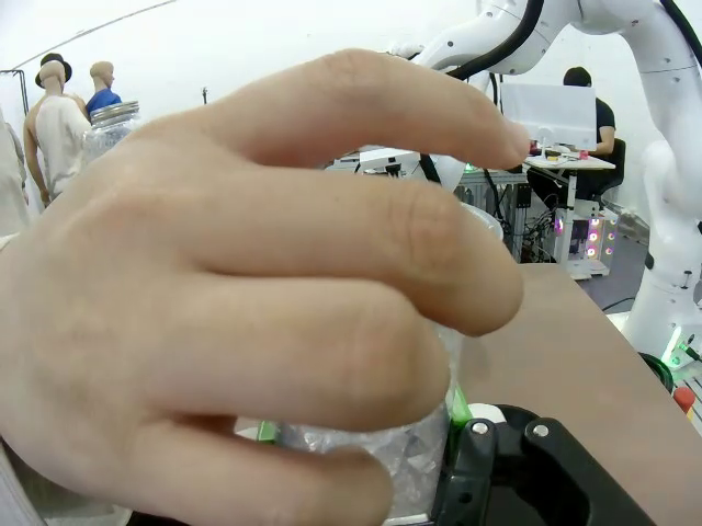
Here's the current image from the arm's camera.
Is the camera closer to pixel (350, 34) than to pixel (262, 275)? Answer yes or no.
no
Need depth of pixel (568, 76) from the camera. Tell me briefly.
Maybe 2.313m.
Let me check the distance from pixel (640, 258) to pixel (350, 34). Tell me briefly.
I'd say 3.283m.
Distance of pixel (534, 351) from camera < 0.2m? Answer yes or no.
no
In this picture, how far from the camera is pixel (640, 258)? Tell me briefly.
It's 2.858m away.
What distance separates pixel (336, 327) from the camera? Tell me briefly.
Close to 0.062m.
